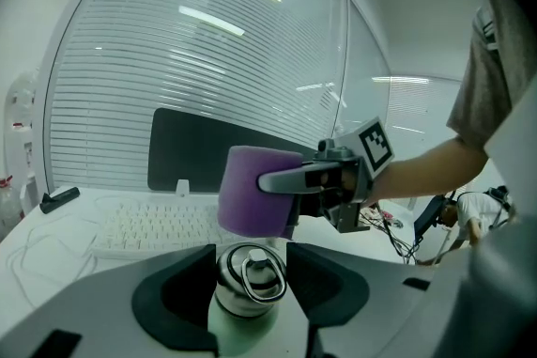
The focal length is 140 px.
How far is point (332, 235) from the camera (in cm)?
40.4
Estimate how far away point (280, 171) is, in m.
0.175
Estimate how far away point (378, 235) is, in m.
0.445
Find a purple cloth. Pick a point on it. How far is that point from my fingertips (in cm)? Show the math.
Where the fingertips would meet: pixel (262, 243), depth ≈ 11.0 cm
Purple cloth: pixel (249, 211), depth ≈ 17.1 cm
Ahead = object depth - fingertip depth = 17.1 - 11.0 = 6.1 cm
Right of the fingertips ≈ -1.2 cm
Down from the fingertips ≈ -1.2 cm
Straight-line distance = √(ahead² + right² + down²) = √(6.1² + (-1.2)² + (-1.2)²) = 6.3 cm
